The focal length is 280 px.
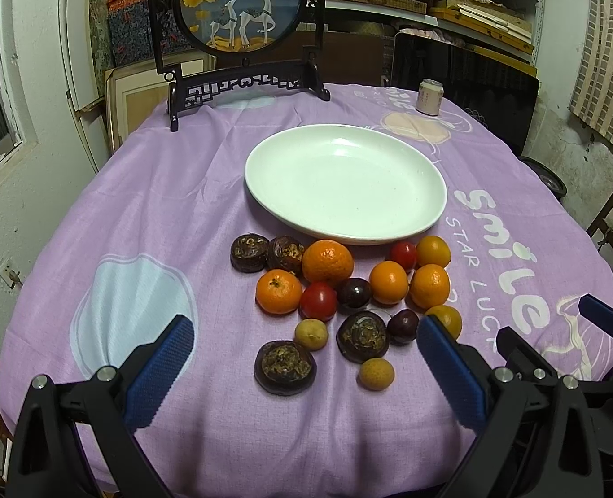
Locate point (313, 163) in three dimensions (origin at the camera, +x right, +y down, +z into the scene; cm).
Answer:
(0.9, -12.1, 37.9)

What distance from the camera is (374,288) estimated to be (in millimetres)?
231

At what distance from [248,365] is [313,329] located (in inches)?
2.29

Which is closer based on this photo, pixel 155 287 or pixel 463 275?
pixel 155 287

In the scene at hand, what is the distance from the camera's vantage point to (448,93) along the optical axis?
1122mm

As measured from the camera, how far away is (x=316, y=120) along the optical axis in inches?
20.19

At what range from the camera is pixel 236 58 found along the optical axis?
19.64 inches

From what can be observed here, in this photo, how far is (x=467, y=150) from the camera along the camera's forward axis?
466 mm

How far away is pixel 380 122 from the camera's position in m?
0.527

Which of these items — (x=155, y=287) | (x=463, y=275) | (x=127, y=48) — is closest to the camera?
(x=155, y=287)

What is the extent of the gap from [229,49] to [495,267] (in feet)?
2.098

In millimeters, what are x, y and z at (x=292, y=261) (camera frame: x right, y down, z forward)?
(-12, 11, 245)

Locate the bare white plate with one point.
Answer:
(344,226)

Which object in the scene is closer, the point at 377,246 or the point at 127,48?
the point at 377,246

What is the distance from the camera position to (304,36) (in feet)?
3.279

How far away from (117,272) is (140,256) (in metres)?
0.032

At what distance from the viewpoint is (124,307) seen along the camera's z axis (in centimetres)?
21.5

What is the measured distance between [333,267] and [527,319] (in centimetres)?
22.6
